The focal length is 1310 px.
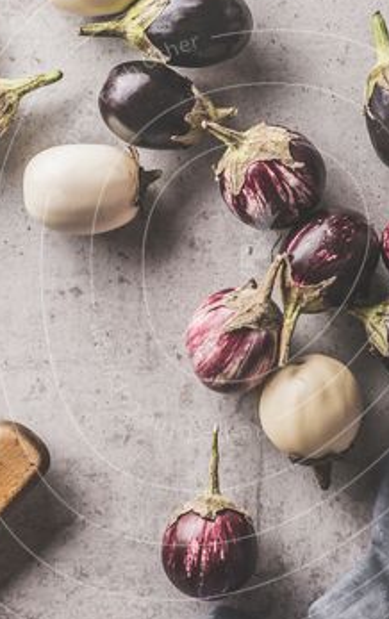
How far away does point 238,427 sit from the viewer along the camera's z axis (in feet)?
3.14

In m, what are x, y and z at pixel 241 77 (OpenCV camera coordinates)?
(0.03, -0.17, 0.96)

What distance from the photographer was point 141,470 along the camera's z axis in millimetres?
970

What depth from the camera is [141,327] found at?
97 cm

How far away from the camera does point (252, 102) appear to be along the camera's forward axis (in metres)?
0.96

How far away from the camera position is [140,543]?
97cm

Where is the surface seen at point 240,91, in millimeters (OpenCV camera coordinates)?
(33, -159, 958)

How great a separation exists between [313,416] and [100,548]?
0.65ft

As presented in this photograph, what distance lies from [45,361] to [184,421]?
11 centimetres

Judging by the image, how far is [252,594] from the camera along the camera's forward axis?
96 centimetres

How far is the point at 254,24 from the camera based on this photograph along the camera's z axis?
0.96 meters

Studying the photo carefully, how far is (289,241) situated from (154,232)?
111 mm

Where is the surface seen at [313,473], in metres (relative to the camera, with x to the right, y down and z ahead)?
(0.09, 0.12, 0.95)

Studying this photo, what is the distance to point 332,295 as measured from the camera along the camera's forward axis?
91 cm

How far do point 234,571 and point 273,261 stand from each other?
220 millimetres

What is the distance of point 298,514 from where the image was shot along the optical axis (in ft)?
3.13

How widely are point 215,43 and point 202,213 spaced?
0.12 metres

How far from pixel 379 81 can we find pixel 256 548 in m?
0.34
